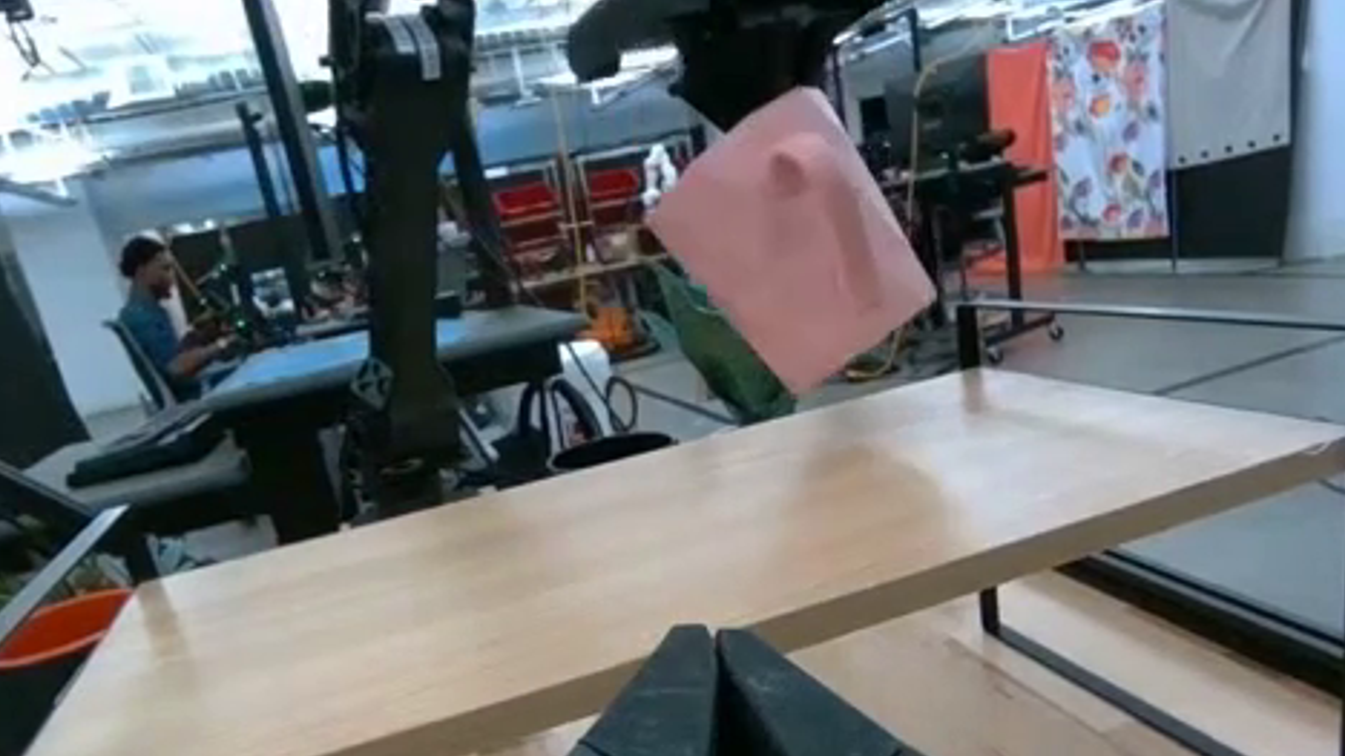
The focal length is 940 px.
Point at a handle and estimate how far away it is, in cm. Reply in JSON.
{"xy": [803, 162], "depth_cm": 37.1}
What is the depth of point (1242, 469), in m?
0.296
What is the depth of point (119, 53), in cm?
310.7
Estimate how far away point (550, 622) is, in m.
0.286
